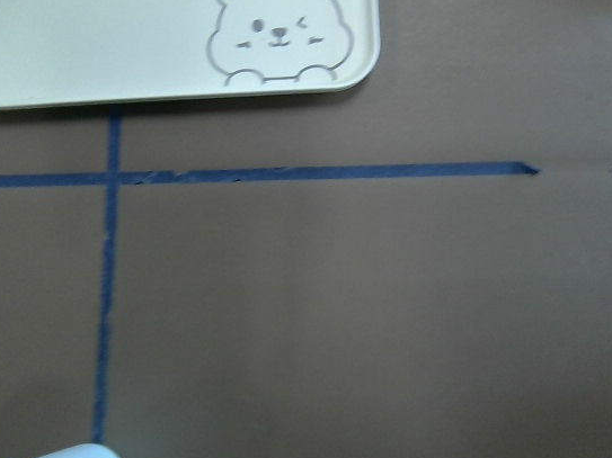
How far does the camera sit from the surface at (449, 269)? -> I'd say 38.5 cm.
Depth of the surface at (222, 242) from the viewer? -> Looks like 39.1 cm.
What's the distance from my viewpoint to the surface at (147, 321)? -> I'd estimate 38.5 cm.
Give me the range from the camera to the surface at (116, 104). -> 40.5 cm.
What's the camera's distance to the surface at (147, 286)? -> It's about 38.8 cm away.
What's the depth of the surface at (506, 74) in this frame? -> Close to 40.1 cm.
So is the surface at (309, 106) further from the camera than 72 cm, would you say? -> Nope.
